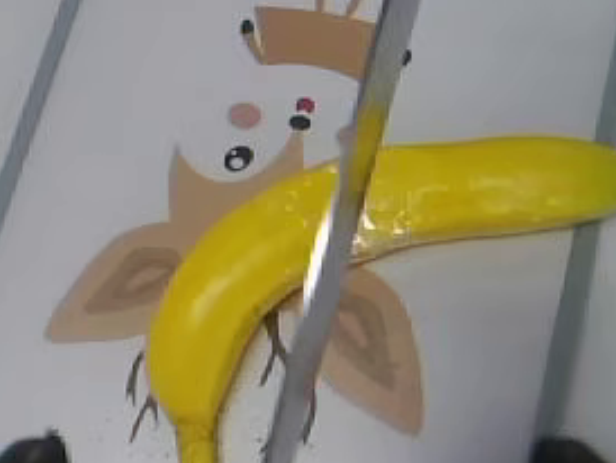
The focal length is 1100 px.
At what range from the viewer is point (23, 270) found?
41.3 cm

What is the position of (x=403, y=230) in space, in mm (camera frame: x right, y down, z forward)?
(32, 0, 374)

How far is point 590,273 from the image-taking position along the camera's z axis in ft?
1.273

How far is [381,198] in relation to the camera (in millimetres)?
373

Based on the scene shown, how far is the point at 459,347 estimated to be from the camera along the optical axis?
38.4cm

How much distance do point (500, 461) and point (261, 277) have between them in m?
0.101

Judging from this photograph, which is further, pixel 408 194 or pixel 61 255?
pixel 61 255

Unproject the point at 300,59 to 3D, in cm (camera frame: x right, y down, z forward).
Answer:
(-0.3, -6.6, 42.3)

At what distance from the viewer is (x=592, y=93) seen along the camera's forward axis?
0.405 metres

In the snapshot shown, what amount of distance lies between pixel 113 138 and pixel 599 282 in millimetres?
188

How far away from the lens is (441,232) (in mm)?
377

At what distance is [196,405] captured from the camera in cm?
36.9

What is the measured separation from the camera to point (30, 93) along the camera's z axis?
17.06 inches

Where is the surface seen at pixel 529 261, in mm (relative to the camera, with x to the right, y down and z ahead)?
(78, 11, 391)

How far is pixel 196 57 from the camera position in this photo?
429 mm

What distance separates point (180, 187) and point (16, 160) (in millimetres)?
67

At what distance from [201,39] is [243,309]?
0.121 m

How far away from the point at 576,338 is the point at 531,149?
6.7 centimetres

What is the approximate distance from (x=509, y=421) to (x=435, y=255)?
63mm

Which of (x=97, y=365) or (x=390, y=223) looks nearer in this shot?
(x=390, y=223)
